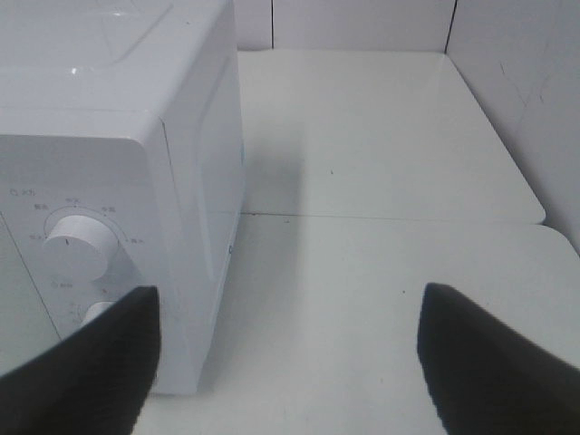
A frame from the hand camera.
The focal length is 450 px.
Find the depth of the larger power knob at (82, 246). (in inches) 9.9 in
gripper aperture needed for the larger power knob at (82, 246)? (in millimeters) 36 mm
